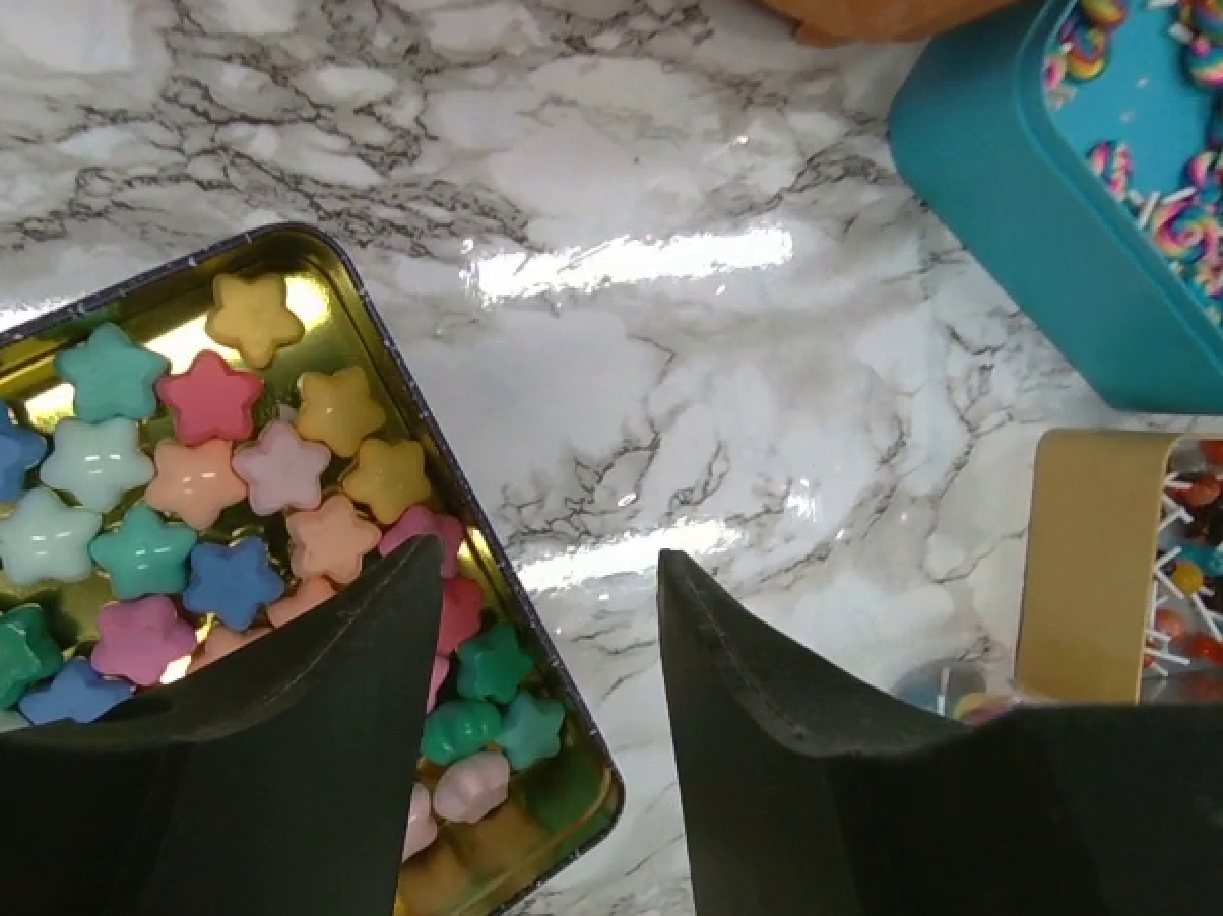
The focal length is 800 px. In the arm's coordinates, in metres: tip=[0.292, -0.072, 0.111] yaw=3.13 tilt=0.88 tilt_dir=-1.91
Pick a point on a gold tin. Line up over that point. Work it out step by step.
Gold tin: at (565, 801)
Spot straight below the gripper: (479, 533)
Offset right in the image ≈ 0.029 m
Offset up in the image ≈ -0.080 m
Image right, in the arm's axes = (cos(yaw), sin(yaw)) = (cos(3.13), sin(3.13)) = (-1.000, 0.012)
Image up, in the arm's axes = (-sin(yaw), cos(yaw)) = (-0.012, -1.000)
Move = offset right · image right + offset up · image up = 0.029 · (-1.000, 0.012) + (-0.080) · (-0.012, -1.000) = (-0.028, 0.080) m
New position = tip + move = (0.292, -0.072) + (-0.028, 0.080) = (0.264, 0.008) m
Distance to move = √((-0.028)² + 0.080²) = 0.085 m
Already lined up (within 0.02 m)? 0.085 ≥ 0.02, so no
